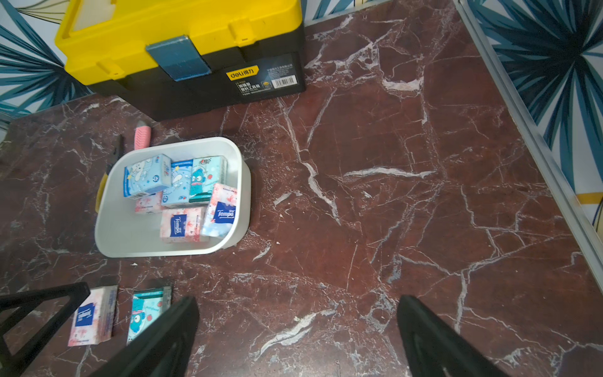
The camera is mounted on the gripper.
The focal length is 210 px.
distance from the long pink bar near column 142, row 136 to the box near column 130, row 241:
20.1 cm.
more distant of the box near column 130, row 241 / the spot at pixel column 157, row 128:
The spot at pixel column 157, row 128.
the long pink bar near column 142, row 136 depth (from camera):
43.9 cm.
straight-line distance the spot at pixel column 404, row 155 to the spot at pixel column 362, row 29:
26.1 cm.
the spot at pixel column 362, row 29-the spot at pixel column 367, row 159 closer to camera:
The spot at pixel column 367, row 159.
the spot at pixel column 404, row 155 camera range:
33.0 cm.
